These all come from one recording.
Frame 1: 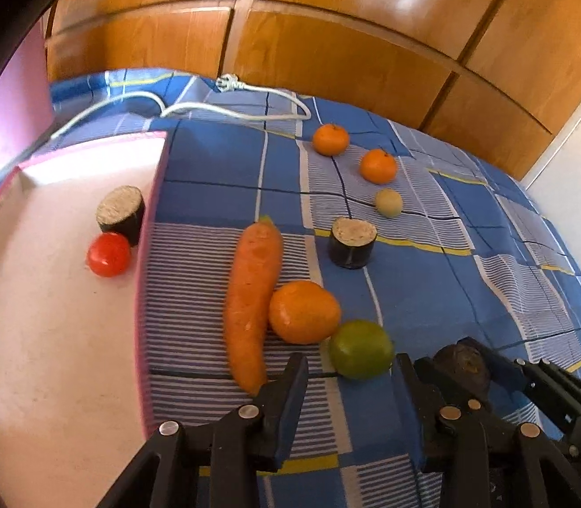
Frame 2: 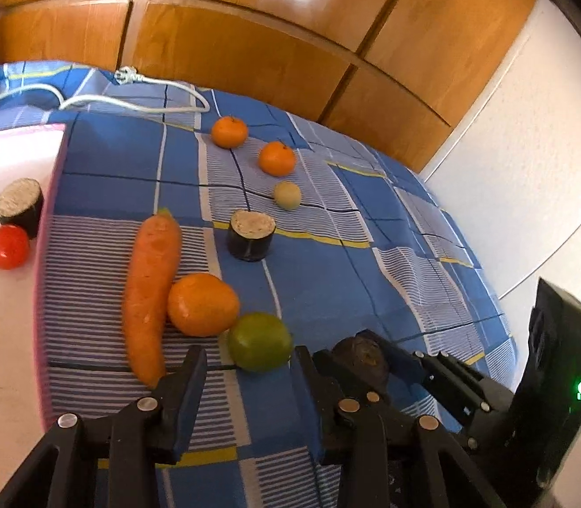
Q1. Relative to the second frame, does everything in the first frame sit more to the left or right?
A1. Right

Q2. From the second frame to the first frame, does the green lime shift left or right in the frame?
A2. Right

